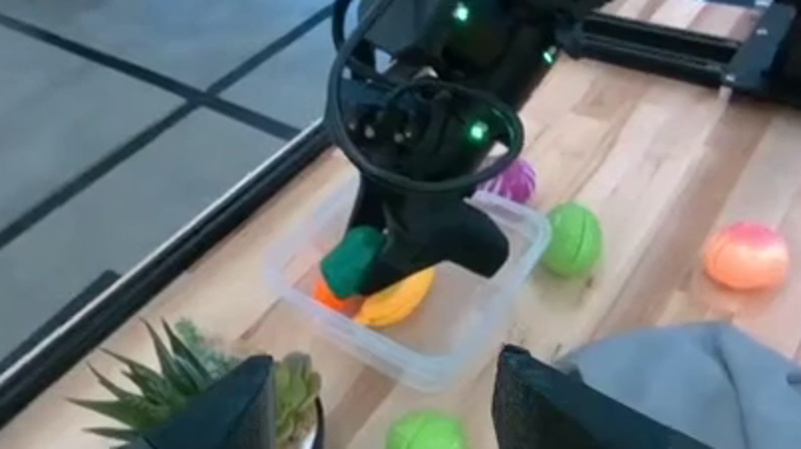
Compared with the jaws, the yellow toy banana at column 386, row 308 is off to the right.
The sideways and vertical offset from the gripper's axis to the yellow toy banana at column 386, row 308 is 0.04 m right and 0.14 m down.
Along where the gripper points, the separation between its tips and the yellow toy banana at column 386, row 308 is 0.36 m.
